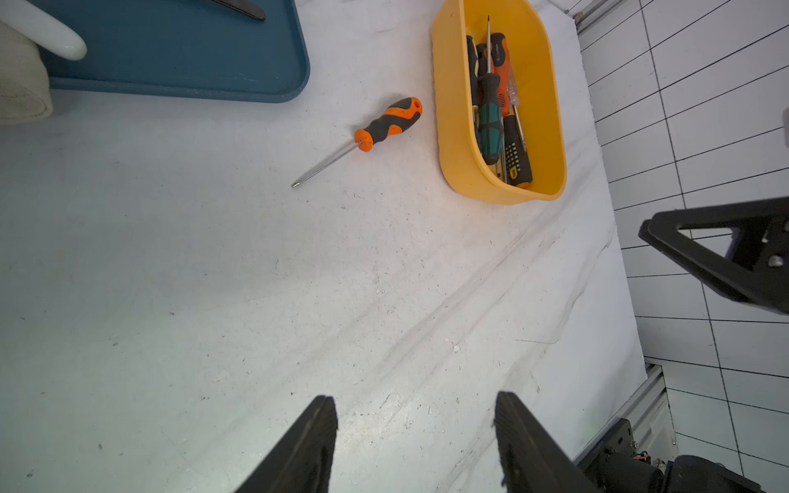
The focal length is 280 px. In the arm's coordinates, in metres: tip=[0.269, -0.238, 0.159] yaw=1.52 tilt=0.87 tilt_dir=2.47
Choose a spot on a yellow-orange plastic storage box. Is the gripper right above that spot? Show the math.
Yellow-orange plastic storage box: at (461, 17)
Spot straight below the gripper: (301, 351)
Gap right in the picture ≈ 0.111 m
Gap up in the picture ≈ 0.287 m
Picture right, in the arm's axes = (cos(yaw), sin(yaw)) = (cos(1.52), sin(1.52)) = (0.051, 0.999)
Picture up, in the arm's axes = (-sin(yaw), cos(yaw)) = (-0.999, 0.051)
Move = gap right × picture right + gap up × picture up = 0.111 × (0.051, 0.999) + 0.287 × (-0.999, 0.051) = (-0.281, 0.126) m
New position = tip + move = (0.269, -0.238) + (-0.281, 0.126) = (-0.012, -0.112) m
Distance to move = √((-0.281)² + 0.126²) = 0.308 m
Lined up (within 0.02 m)? 0.308 ≥ 0.02, so no
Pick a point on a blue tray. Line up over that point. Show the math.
Blue tray: at (187, 48)
Spot straight below the gripper: (301, 351)
Gap right in the picture ≈ -0.092 m
Gap up in the picture ≈ 0.198 m
Picture right, in the arm's axes = (cos(yaw), sin(yaw)) = (cos(1.52), sin(1.52)) = (0.051, 0.999)
Picture up, in the arm's axes = (-sin(yaw), cos(yaw)) = (-0.999, 0.051)
Move = gap right × picture right + gap up × picture up = -0.092 × (0.051, 0.999) + 0.198 × (-0.999, 0.051) = (-0.202, -0.082) m
New position = tip + move = (0.269, -0.238) + (-0.202, -0.082) = (0.067, -0.320) m
Distance to move = √((-0.202)² + (-0.082)²) = 0.218 m
Lined up to begin with (within 0.02 m)? 0.218 ≥ 0.02, so no
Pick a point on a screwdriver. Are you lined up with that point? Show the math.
Screwdriver: at (404, 111)
Spot straight below the gripper: (301, 351)
Gap right in the picture ≈ 0.073 m
Gap up in the picture ≈ 0.203 m
Picture right, in the arm's axes = (cos(yaw), sin(yaw)) = (cos(1.52), sin(1.52)) = (0.051, 0.999)
Picture up, in the arm's axes = (-sin(yaw), cos(yaw)) = (-0.999, 0.051)
Move = gap right × picture right + gap up × picture up = 0.073 × (0.051, 0.999) + 0.203 × (-0.999, 0.051) = (-0.199, 0.083) m
New position = tip + move = (0.269, -0.238) + (-0.199, 0.083) = (0.070, -0.155) m
Distance to move = √((-0.199)² + 0.083²) = 0.216 m
Lined up (within 0.02 m)? 0.216 ≥ 0.02, so no
